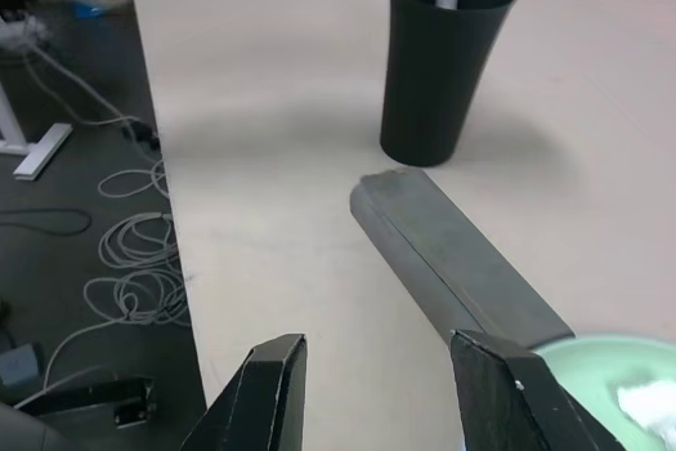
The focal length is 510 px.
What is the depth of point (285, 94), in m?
0.392
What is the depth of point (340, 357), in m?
0.246
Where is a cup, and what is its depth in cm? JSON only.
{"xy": [439, 70], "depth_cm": 30.0}
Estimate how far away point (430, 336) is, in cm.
25.8
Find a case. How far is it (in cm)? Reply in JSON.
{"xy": [455, 268], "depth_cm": 25.5}
